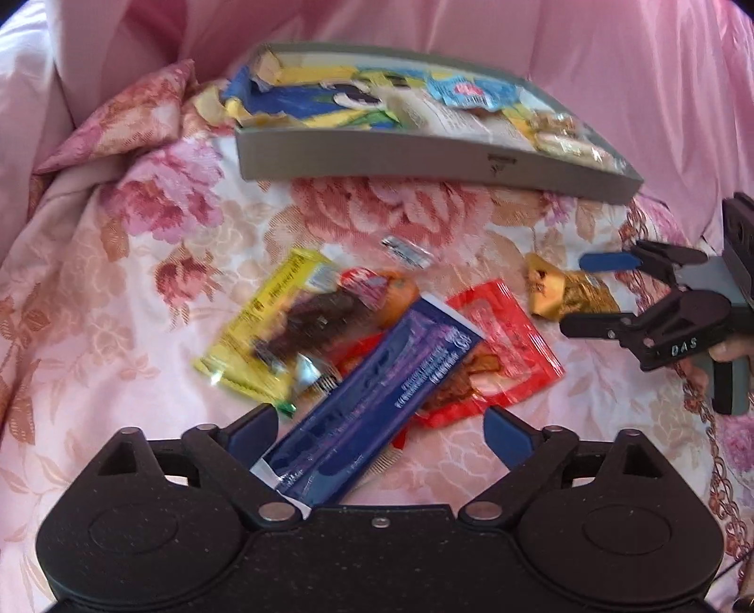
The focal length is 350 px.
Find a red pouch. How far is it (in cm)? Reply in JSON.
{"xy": [499, 349], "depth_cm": 21.5}
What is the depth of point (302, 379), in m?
0.163
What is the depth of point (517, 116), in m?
0.339
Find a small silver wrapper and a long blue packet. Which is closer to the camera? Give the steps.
Small silver wrapper: at (407, 249), depth ≈ 24.7 cm
Long blue packet: at (377, 391), depth ≈ 16.4 cm
Compare the depths: 16.4 < 24.7
Answer: long blue packet
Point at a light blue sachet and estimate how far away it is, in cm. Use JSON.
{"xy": [464, 92], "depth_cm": 23.5}
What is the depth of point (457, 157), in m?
0.204
